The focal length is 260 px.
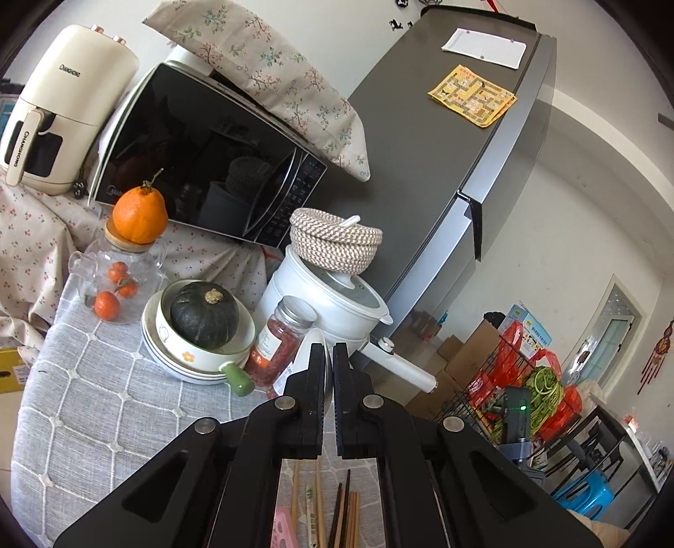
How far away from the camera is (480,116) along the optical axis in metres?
0.542

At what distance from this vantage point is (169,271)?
0.495m

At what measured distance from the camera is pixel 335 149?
1.750 feet

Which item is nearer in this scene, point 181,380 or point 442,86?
point 181,380

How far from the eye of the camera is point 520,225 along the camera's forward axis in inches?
91.82

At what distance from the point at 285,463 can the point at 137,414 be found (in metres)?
0.199

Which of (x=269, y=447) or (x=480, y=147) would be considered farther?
(x=480, y=147)

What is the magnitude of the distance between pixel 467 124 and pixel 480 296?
8.104ft

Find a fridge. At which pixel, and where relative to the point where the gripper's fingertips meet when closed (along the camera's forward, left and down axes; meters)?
[455, 148], offset (0.465, -0.358, -0.421)

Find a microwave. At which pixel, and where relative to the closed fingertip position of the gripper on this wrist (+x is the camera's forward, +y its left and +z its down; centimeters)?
(202, 165), offset (25.9, 22.7, -25.0)

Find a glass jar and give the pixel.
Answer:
(114, 274)

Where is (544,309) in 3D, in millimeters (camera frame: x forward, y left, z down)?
(2095, -2344, 271)

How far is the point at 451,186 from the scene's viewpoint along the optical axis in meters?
0.601

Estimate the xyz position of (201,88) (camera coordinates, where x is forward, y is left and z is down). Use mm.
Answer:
(285, 204, -312)

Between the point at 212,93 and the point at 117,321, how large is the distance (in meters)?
0.387

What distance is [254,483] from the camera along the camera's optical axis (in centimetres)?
4.7

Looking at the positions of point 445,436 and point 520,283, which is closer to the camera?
point 445,436

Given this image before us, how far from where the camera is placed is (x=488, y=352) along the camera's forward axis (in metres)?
0.976

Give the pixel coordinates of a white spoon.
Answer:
(308, 352)

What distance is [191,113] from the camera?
307 mm

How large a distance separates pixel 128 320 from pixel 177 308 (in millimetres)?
114
